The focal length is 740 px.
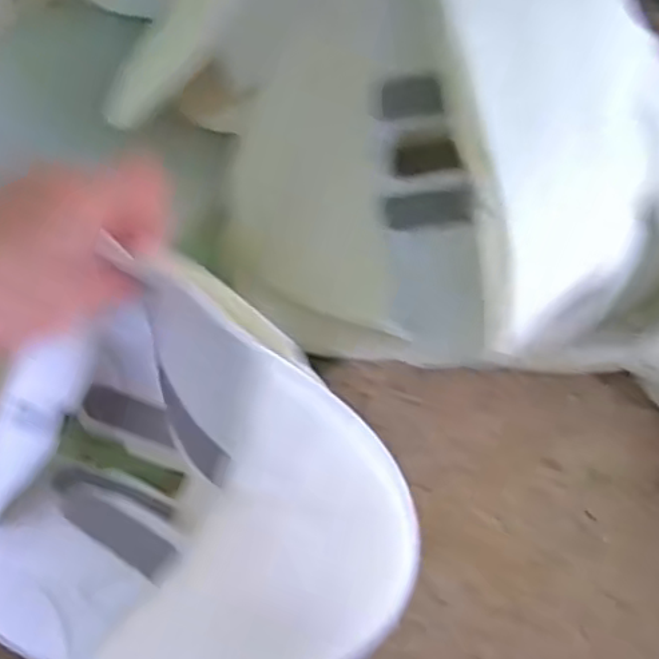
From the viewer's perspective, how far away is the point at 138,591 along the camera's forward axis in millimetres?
315

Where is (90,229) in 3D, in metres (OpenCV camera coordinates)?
(-0.093, -0.036, 0.286)

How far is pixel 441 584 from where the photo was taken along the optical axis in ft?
1.24

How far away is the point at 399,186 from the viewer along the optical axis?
425 millimetres

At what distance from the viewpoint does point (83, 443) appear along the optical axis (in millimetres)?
413

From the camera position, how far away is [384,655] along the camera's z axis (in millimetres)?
356

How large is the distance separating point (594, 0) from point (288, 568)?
0.25 m

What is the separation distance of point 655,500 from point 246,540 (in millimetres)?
226

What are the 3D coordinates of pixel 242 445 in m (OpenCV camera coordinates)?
(-0.038, 0.051, 0.308)

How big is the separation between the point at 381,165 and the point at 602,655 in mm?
270

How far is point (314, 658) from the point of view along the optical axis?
318 millimetres

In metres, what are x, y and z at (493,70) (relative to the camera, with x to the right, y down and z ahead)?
(0.057, -0.093, 0.339)

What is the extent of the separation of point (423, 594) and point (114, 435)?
18.5 centimetres

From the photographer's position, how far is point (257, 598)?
317 mm

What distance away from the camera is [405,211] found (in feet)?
1.39

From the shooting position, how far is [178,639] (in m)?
0.31

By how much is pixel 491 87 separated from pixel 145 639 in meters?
0.27

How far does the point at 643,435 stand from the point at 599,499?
0.05 m
